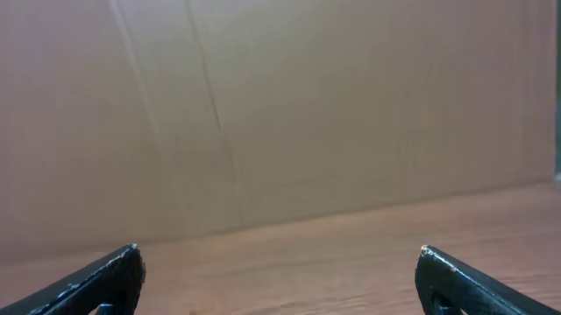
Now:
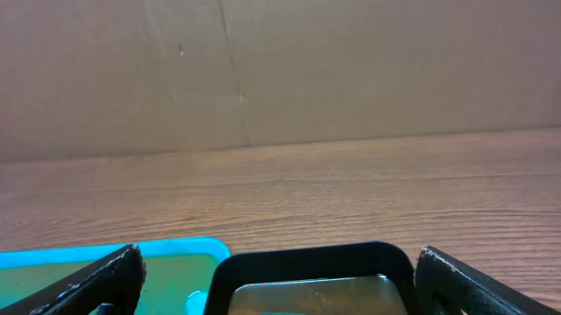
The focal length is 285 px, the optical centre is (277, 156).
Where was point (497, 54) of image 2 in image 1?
[461, 126]
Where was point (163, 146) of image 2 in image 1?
[163, 236]
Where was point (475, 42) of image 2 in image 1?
[439, 118]
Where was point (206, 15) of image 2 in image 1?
[201, 116]
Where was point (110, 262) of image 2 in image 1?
on the gripper
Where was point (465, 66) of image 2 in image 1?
[436, 139]
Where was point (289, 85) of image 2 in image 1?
[280, 168]
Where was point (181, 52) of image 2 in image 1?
[180, 148]
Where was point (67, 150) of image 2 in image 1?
[67, 248]
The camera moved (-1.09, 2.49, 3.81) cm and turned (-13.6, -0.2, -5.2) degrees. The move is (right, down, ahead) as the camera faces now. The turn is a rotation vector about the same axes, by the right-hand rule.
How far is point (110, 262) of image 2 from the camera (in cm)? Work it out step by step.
Same point in image 1: it moves with the camera, so can't triangulate
Estimated depth ≈ 7.9 cm
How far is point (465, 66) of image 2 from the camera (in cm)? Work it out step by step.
Same point in image 1: (436, 139)
Lens distortion: small
Corrected for the turn = (436, 139) rotated by (13.6, 0.2, 5.2) degrees = (447, 84)
Parallax in x = 447 − 465 = -18 px
Pixels from centre = 447 − 277 = 170 px
Depth = (focal length × move right − pixels from centre × move ahead) ÷ parallax = (285 × (-1.09) − 170 × 3.81) ÷ (-18) = (-310.65 − 647.7) ÷ (-18) = -958.35 ÷ (-18) = 53.2 cm
